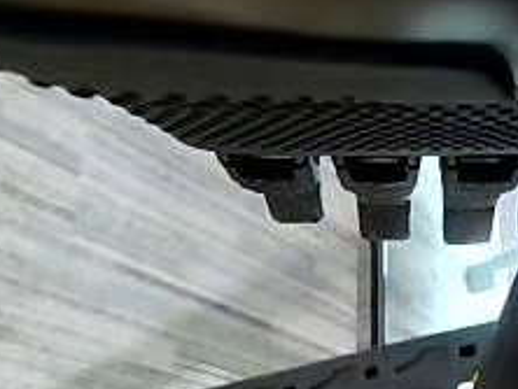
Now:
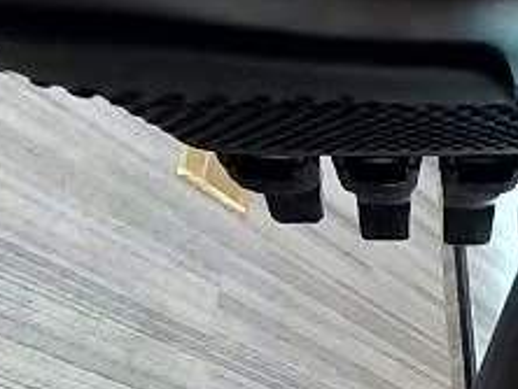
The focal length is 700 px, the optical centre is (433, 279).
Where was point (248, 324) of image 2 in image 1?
hidden
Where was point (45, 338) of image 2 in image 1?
out of view
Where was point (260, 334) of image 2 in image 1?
hidden
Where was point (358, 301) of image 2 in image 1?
hidden
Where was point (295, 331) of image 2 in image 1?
hidden
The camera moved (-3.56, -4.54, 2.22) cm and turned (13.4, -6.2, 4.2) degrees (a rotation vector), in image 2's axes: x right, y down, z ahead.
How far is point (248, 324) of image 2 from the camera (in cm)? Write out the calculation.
Match in image 1: hidden, so can't triangulate
Estimated depth ≈ 88.3 cm
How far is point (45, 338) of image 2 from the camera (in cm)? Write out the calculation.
Match in image 1: out of view, so can't triangulate
Estimated depth ≈ 66.2 cm
